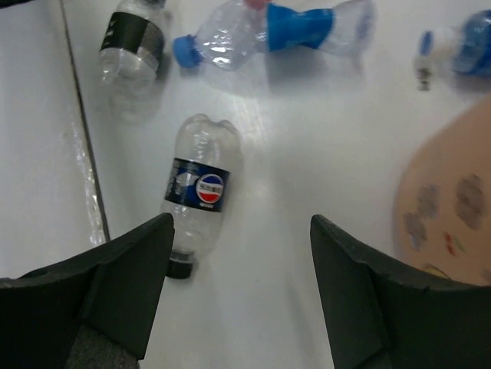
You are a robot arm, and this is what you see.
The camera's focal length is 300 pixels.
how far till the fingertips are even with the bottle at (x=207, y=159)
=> 11.3 centimeters.
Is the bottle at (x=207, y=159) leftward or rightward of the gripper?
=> Left.
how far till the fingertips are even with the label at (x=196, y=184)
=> 9.1 centimeters.
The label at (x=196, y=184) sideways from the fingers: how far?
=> 4.5 centimeters left.
